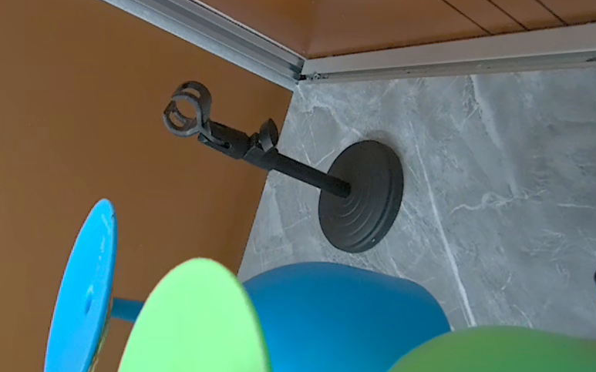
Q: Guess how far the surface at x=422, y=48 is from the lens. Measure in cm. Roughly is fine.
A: 56 cm
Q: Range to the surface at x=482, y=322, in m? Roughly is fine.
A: 0.41 m
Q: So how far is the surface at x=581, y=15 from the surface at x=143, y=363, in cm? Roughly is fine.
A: 43 cm
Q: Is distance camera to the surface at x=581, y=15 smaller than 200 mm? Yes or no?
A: no
